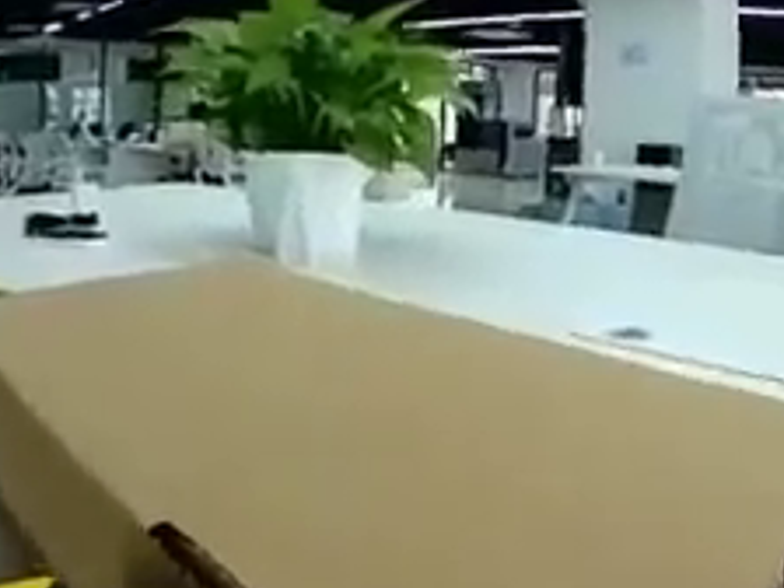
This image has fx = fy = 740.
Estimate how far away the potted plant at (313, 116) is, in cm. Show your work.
Actual size ≈ 26.6 cm
Opposite edges: (245, 153), (440, 50)
Apparent size = √((440 − 245)² + (153 − 50)²) = 221 px
Depth = focal length × actual size / apparent size = 740 × 26.6 / 221 = 89.1 cm
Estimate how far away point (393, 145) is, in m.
0.859
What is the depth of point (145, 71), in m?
5.407
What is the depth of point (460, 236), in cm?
108.4
